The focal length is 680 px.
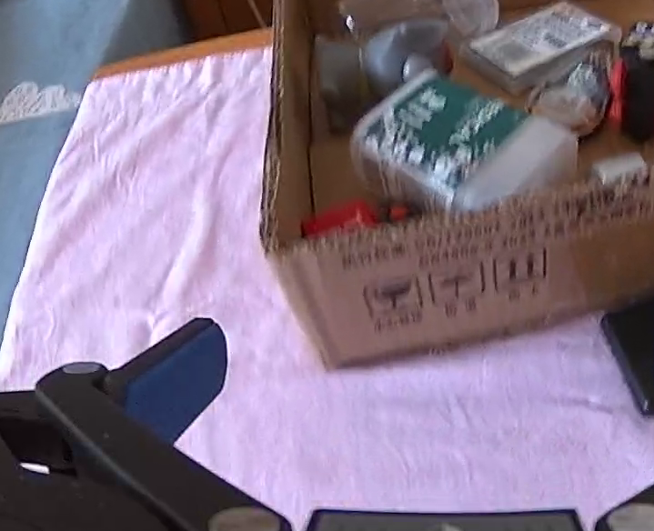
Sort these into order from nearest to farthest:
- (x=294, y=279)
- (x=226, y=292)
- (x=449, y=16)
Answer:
(x=294, y=279), (x=226, y=292), (x=449, y=16)

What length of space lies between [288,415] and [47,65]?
23.31 inches

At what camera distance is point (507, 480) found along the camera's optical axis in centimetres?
24.0

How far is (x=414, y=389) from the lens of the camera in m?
0.27

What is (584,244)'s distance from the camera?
23.7cm

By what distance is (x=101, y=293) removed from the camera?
1.132 feet

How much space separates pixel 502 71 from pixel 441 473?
0.740 ft

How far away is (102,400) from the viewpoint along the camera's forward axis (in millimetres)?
92

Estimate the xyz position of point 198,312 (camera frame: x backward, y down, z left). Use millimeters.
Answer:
(-323, 23, 62)

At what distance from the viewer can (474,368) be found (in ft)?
0.90

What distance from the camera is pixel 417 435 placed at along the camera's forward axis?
26.1cm

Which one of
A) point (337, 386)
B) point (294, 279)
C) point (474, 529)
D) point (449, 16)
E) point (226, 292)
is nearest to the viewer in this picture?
point (474, 529)

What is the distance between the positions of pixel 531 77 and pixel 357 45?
0.10 metres

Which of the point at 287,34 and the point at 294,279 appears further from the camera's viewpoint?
the point at 287,34

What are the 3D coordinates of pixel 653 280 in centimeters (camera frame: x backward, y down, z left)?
(-25.9, 0.9, -13.4)

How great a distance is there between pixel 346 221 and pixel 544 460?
0.412ft

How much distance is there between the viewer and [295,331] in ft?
1.00

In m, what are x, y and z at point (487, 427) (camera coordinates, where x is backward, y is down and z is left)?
(-0.256, 0.065, -0.061)

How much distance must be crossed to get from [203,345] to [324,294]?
0.374 ft

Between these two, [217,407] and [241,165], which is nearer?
[217,407]

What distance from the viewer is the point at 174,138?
41.6 cm

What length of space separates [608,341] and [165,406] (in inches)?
7.93

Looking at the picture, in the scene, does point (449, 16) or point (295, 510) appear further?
point (449, 16)
